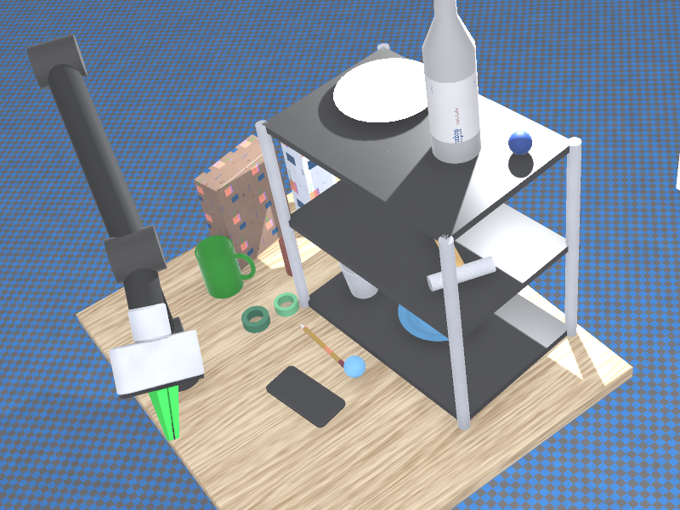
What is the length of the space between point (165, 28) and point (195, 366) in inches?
137.60

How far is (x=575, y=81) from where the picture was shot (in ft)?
12.945

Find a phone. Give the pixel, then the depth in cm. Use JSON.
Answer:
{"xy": [305, 396], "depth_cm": 186.7}

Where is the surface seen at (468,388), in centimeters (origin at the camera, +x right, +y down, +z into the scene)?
(22.5, 23.3, 182.2)

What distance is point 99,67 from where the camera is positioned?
448.8cm

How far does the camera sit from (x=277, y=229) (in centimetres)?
217.0

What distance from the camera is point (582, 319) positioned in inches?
122.71

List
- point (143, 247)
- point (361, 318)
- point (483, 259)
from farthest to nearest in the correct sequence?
point (361, 318)
point (483, 259)
point (143, 247)

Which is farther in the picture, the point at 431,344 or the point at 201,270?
the point at 201,270

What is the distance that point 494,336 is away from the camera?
74.68 inches

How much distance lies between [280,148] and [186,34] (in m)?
0.986

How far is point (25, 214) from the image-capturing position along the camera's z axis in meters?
3.846

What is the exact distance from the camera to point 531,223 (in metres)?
1.783

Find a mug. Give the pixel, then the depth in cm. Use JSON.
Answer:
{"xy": [221, 266], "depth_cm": 202.3}

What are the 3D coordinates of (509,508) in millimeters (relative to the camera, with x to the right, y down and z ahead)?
(440, 658, 2702)

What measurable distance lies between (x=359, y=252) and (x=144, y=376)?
1.802 feet

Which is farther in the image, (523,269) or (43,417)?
(43,417)

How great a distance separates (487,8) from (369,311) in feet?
8.932

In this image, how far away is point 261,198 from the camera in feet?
6.852
